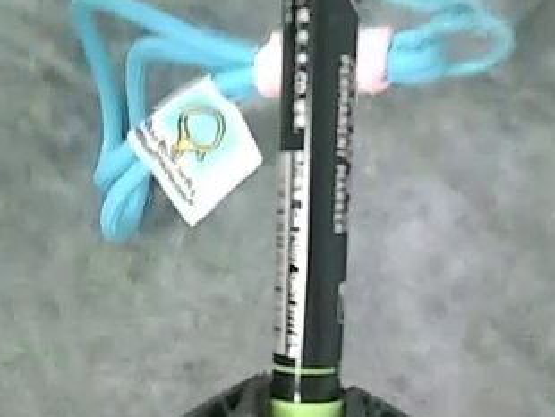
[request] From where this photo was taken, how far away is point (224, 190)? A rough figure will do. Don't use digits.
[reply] Twenty-five centimetres.
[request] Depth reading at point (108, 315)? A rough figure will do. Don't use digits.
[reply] Twenty-five centimetres.
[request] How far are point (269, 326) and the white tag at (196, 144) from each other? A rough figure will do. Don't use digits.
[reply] Six centimetres.
